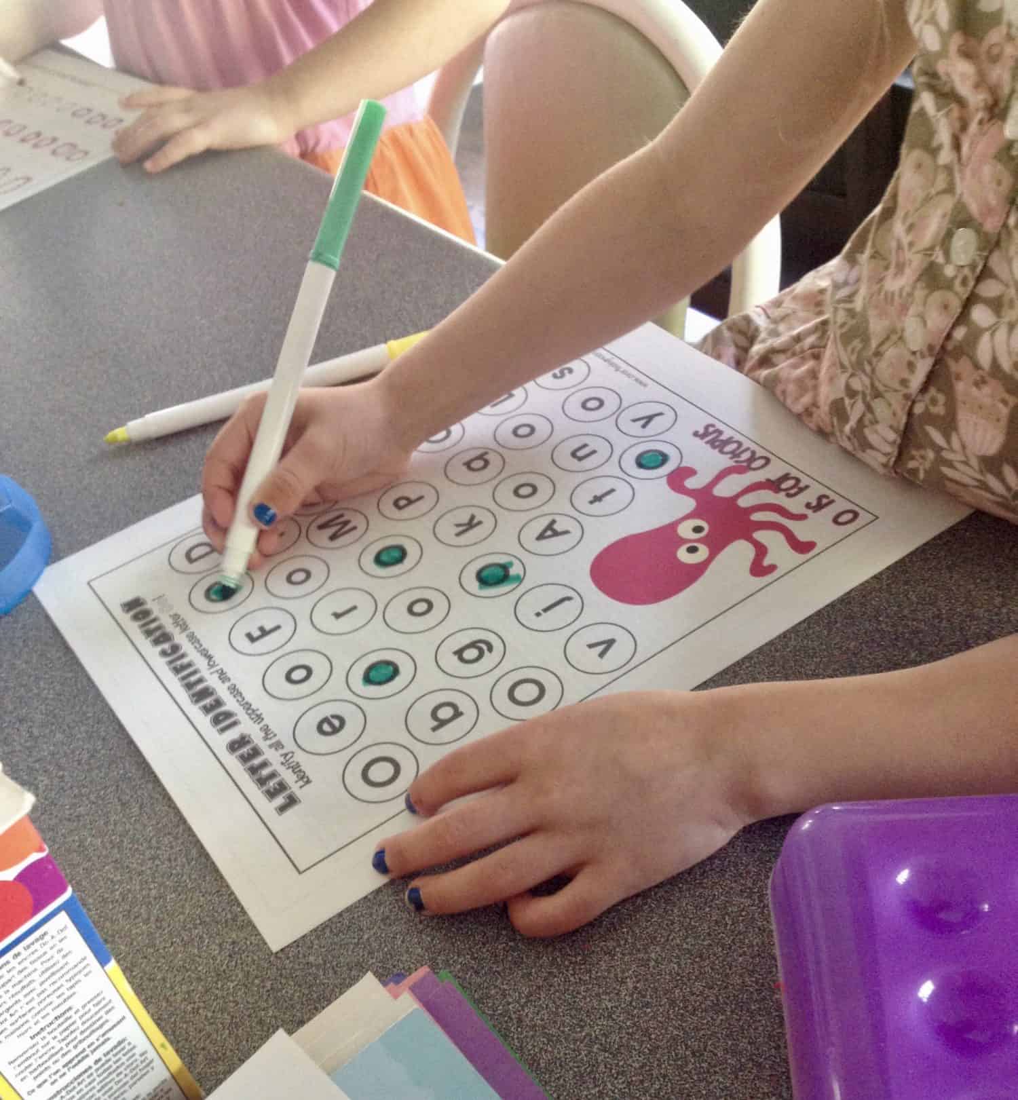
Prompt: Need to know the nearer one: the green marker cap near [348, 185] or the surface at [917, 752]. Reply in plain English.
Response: The nearer one is the surface at [917, 752].

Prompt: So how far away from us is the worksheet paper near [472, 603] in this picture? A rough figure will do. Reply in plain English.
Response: Close to 458mm.

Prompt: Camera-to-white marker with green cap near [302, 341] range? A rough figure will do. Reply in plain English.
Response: I'd estimate 499mm.

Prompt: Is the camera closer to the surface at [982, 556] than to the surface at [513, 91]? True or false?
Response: True

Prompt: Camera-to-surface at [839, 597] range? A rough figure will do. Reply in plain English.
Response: Its depth is about 441mm.

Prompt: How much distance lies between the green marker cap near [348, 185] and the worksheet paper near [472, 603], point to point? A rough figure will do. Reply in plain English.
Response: Roughly 136mm.

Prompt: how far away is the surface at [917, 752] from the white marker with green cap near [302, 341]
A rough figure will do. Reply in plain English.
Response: Around 226mm.

